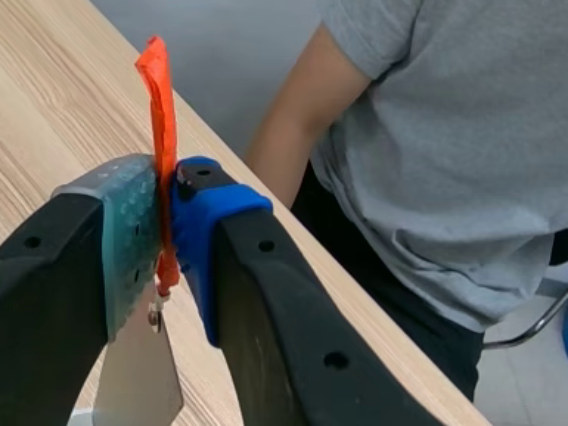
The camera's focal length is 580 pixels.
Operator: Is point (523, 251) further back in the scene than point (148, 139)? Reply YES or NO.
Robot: YES
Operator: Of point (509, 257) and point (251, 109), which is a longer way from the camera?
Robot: point (251, 109)
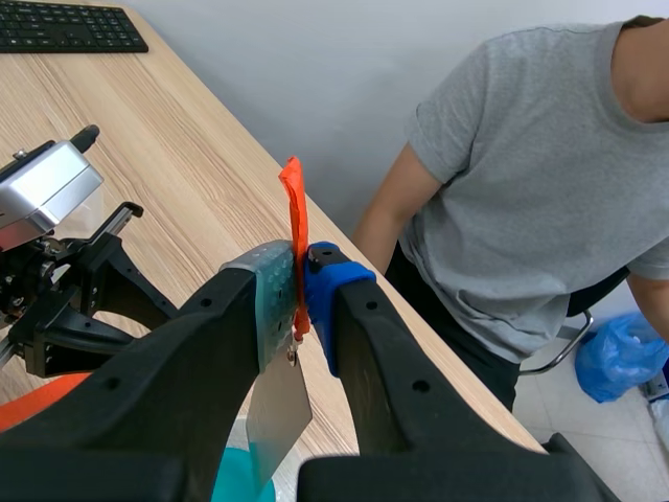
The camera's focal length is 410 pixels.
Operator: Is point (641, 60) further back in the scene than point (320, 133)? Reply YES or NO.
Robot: NO
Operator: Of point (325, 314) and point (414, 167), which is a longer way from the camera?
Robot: point (414, 167)
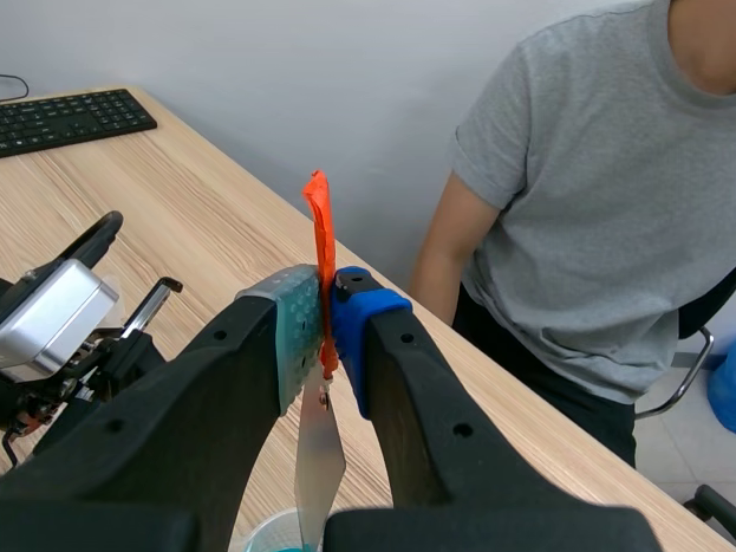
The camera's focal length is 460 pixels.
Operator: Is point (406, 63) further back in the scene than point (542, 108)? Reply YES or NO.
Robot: YES
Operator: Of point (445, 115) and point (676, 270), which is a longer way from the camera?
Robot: point (445, 115)
